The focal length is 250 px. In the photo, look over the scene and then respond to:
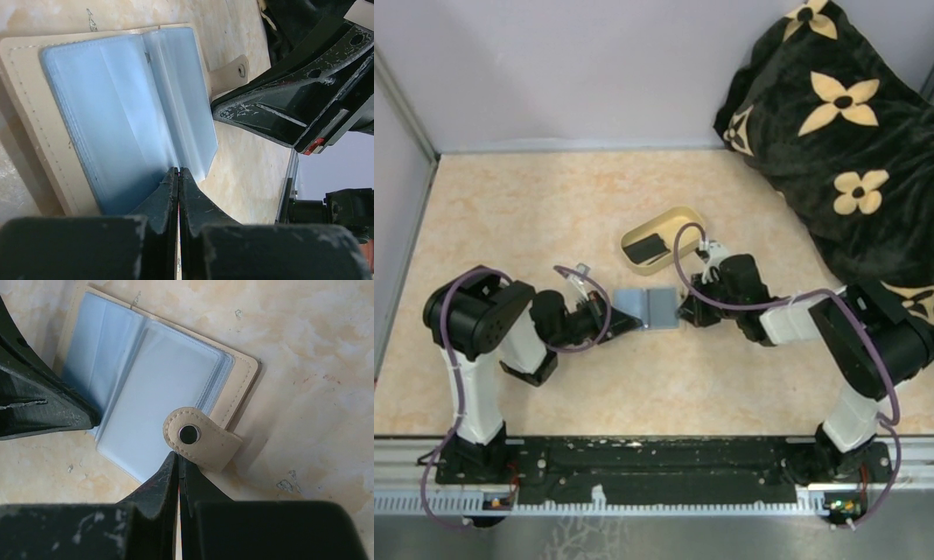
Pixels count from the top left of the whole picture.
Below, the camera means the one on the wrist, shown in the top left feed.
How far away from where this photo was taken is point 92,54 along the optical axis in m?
0.106

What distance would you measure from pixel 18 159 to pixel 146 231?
2.62 inches

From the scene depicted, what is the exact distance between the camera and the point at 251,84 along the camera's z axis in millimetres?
201

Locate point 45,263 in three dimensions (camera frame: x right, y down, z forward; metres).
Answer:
(-0.017, 0.015, 0.030)

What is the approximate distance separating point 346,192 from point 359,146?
0.335 metres

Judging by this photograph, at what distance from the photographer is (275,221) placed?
1.408 ft

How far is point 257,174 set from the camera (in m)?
0.347

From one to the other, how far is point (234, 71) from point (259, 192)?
20.1 centimetres

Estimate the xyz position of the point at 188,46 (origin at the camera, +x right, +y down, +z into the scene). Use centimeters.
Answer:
(0.1, -6.6, 17.9)

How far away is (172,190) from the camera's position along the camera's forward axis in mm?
108

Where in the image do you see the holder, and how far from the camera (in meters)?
(102, 116), 0.108 meters

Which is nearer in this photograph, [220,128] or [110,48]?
[110,48]

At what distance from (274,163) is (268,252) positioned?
0.459 meters

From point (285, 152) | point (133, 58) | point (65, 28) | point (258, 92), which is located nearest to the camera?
point (65, 28)

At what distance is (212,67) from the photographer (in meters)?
0.235

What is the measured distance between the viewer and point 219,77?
22.5 centimetres

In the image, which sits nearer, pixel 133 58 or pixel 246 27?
pixel 133 58

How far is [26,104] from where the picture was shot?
80 mm
